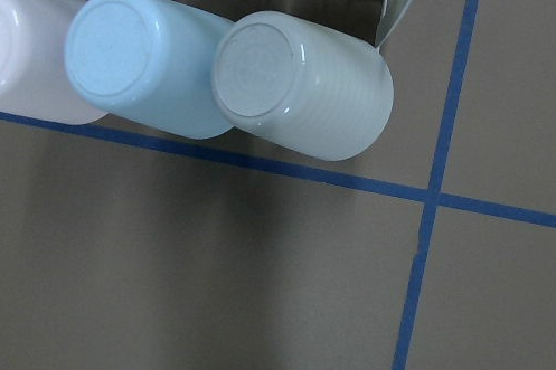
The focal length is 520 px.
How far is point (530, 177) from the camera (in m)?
0.39
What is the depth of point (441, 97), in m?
0.39
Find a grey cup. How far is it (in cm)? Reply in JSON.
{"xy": [302, 93], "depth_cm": 23.0}
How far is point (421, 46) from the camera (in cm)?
39.2
